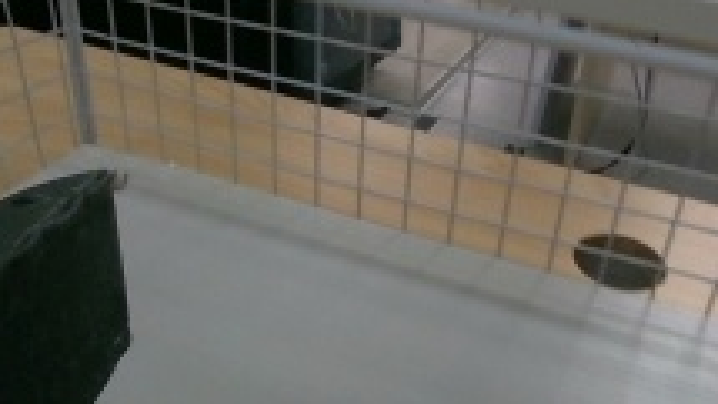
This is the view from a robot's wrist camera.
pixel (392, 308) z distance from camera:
35.8 cm
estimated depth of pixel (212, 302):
36.0 cm
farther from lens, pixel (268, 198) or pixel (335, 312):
pixel (268, 198)
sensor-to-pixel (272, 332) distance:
34.5 cm
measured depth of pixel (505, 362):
33.0 cm
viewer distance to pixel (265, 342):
34.0 cm
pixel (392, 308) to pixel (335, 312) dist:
2.8 cm
